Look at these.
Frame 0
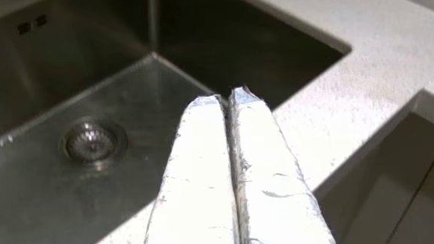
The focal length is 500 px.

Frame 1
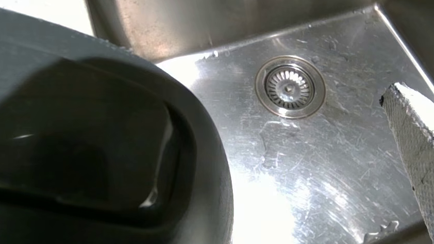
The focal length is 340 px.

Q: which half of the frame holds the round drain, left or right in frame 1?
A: right
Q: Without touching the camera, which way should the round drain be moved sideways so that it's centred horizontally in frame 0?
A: right
